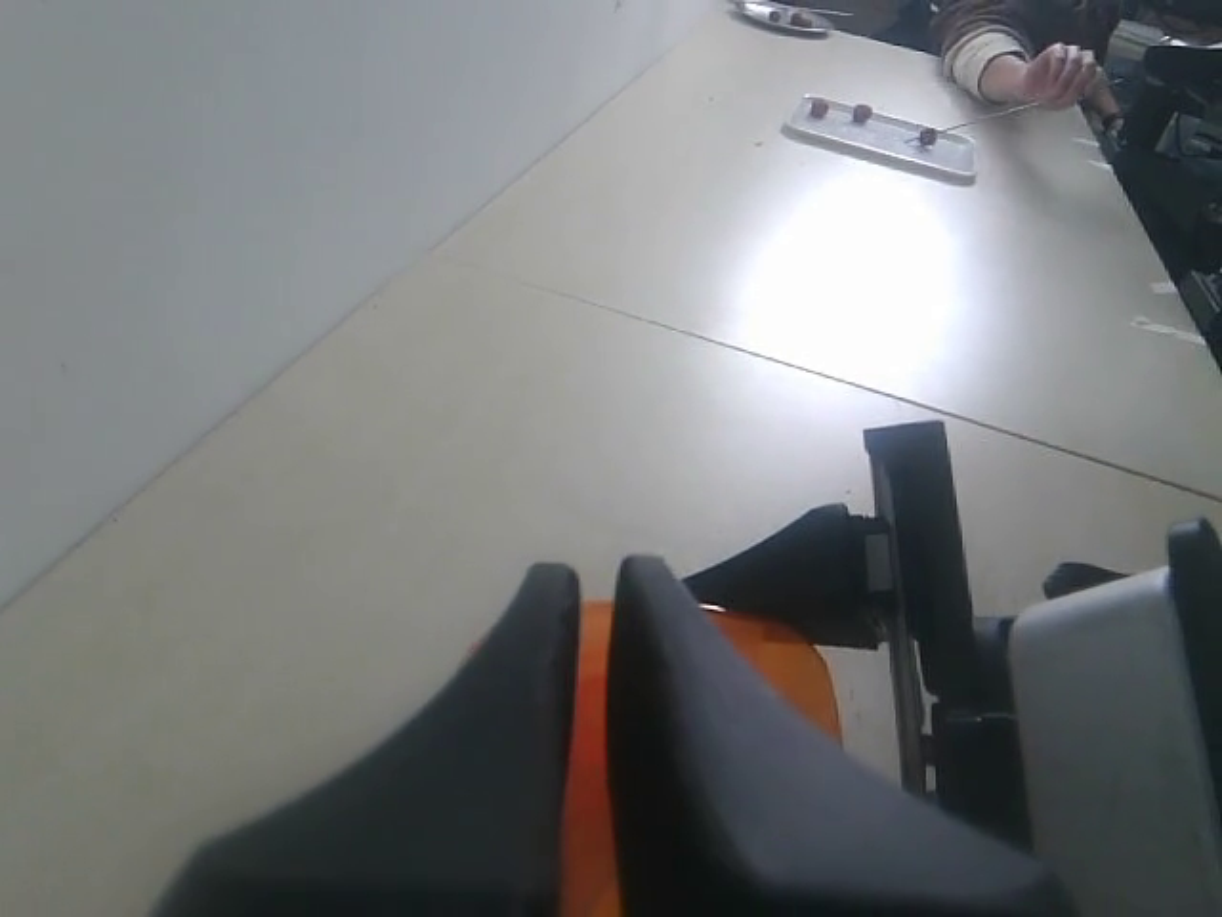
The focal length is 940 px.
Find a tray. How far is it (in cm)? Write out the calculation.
Position in the image: (884, 134)
Edges: (793, 112), (975, 163)
Size in the image = √((975 - 793)² + (163 - 112)²) = 189 px
Real size ≈ 24.6 cm
Distance from the camera = focal length · real size / size in the image = 940 · 24.6 / 189 = 122.3 cm
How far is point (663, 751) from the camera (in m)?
0.075
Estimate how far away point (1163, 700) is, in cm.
15.5
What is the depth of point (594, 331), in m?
0.708
